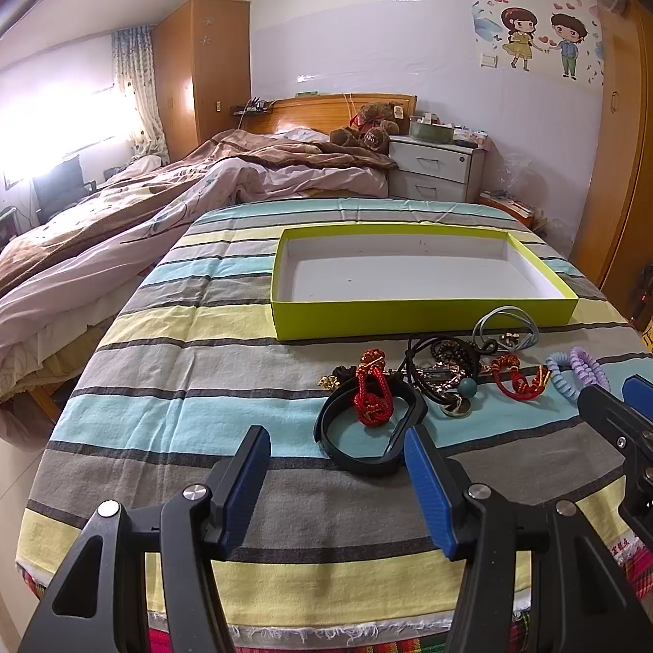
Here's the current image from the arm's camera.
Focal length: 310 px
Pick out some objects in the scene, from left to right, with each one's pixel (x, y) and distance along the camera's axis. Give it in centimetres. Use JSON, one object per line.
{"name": "green box", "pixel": [337, 280], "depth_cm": 29.4}
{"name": "black wristband", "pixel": [342, 399], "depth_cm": 17.8}
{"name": "red braided bracelet", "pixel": [372, 410], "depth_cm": 17.2}
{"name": "brown teddy bear", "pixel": [373, 124], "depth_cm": 128.5}
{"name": "white nightstand", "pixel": [426, 171], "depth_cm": 119.7}
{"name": "black cord bracelet", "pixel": [469, 360], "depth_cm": 19.8}
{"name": "red braided bracelet", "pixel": [524, 391], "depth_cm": 18.7}
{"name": "purple hair tie", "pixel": [586, 368], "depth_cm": 19.7}

